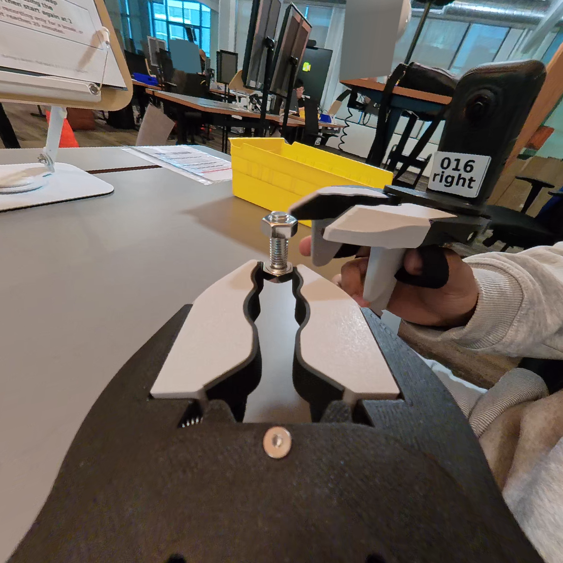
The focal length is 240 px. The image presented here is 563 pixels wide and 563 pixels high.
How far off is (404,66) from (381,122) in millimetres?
269

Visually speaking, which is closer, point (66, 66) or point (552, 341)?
point (552, 341)

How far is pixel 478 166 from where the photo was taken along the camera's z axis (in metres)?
0.17

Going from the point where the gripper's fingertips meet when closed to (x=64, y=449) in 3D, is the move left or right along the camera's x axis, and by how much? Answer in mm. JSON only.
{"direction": "left", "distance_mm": 122}

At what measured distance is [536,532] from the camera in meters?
0.13

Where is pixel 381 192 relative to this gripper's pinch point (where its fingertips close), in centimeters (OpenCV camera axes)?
(8.0, -6.0, 4.1)

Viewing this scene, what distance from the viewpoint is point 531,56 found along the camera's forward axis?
391.3cm

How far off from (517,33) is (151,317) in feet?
23.82

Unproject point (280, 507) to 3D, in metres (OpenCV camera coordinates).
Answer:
(0.000, 0.040, 0.041)

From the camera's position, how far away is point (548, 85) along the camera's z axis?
1771 millimetres

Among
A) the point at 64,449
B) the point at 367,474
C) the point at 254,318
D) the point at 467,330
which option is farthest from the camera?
the point at 467,330

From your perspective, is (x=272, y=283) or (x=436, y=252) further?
(x=272, y=283)

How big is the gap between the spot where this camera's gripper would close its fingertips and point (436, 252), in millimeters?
97

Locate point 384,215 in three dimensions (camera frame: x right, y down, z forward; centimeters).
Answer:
(5.1, -3.3, 11.7)

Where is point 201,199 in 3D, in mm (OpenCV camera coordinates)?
(-153, -157, 452)

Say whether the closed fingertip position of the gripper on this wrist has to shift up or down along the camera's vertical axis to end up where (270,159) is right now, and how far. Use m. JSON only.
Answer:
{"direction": "up", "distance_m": 0.200}

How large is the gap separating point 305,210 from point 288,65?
151.5cm

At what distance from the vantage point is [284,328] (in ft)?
0.78

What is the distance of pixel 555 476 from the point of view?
14.7 centimetres

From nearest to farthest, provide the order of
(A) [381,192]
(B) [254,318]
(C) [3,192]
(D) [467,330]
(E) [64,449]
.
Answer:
(B) [254,318]
(E) [64,449]
(A) [381,192]
(D) [467,330]
(C) [3,192]

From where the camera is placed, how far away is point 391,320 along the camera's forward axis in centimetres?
28.1

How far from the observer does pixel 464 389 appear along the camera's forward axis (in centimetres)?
28.5

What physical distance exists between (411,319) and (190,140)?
3.67 metres

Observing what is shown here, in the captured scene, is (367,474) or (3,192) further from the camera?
(3,192)

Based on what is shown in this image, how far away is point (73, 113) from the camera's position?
125.39 inches

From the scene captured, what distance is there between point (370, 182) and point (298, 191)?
0.649ft

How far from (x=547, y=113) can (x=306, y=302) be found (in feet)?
9.67
